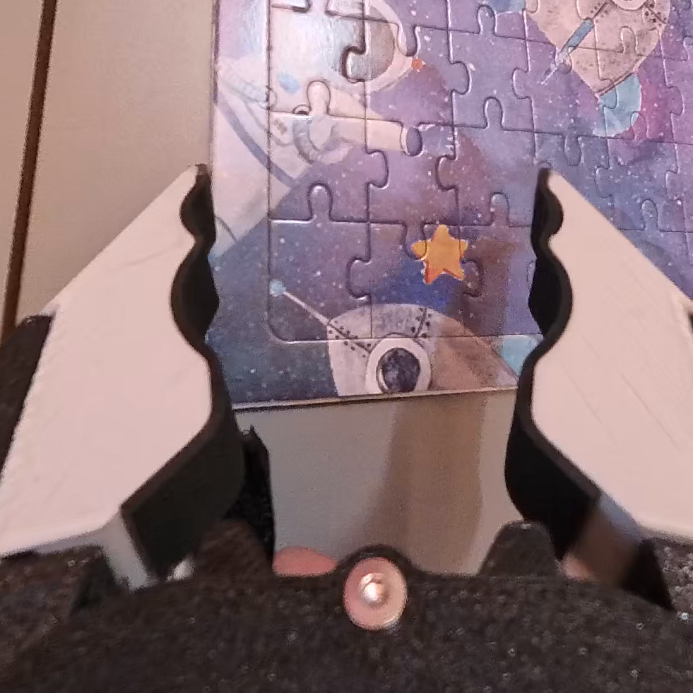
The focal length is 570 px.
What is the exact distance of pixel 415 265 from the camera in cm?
15.8

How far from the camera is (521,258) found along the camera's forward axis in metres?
0.166

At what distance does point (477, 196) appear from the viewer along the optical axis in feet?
0.531

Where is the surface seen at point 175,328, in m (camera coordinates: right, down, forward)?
(-0.025, -0.004, 0.088)

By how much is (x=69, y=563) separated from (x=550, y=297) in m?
0.080

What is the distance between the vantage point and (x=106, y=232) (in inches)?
5.62

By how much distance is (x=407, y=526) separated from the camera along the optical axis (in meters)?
0.161

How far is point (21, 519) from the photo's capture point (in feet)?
0.226

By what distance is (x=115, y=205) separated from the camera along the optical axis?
14.3 centimetres

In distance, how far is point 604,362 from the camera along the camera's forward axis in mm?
80

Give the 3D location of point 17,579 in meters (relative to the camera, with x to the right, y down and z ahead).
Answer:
(-0.032, 0.021, 0.065)

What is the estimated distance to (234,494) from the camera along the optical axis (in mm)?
84

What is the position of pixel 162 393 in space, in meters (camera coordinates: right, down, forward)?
(-0.024, 0.005, 0.080)
